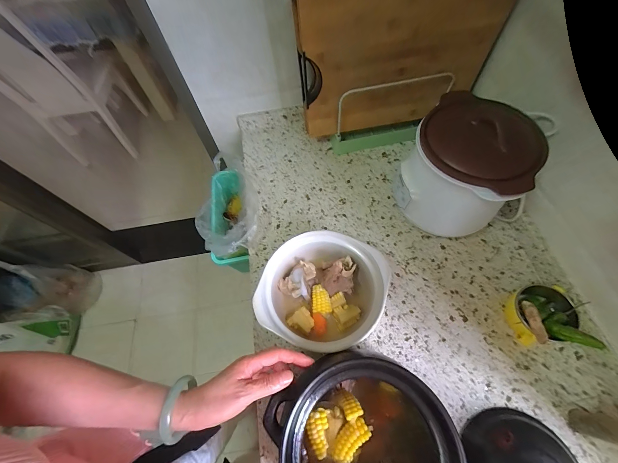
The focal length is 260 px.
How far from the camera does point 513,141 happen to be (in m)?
0.41

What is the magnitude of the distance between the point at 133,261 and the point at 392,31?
5.069 feet

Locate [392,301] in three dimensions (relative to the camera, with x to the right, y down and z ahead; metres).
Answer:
(0.166, 0.141, 0.527)

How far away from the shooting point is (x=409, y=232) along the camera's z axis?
59.4cm

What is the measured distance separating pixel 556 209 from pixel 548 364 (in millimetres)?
281

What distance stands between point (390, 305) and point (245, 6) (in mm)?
617

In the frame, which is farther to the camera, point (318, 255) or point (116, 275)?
point (116, 275)

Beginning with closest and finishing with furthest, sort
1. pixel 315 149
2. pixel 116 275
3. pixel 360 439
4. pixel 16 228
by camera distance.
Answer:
pixel 360 439
pixel 315 149
pixel 16 228
pixel 116 275

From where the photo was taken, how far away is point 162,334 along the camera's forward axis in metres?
1.27

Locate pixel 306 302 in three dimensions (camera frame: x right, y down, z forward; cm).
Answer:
(-0.6, 13.9, 51.5)

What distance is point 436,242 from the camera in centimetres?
57.6

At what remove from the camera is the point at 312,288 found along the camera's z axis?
0.51 metres

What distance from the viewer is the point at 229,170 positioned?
2.549 feet

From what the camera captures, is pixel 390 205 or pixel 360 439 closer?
pixel 360 439

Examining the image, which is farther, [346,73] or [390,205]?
[390,205]

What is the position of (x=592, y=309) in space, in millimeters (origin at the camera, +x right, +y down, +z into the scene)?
(485, 133, 450)

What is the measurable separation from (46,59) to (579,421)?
2175 mm

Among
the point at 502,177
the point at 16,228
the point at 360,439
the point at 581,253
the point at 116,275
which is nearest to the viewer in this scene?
the point at 360,439

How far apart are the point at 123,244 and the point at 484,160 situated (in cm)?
162.9

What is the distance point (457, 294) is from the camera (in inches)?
20.61

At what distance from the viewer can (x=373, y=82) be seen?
56.3 cm

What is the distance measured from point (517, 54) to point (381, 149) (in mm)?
317

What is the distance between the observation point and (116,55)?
155.3 centimetres
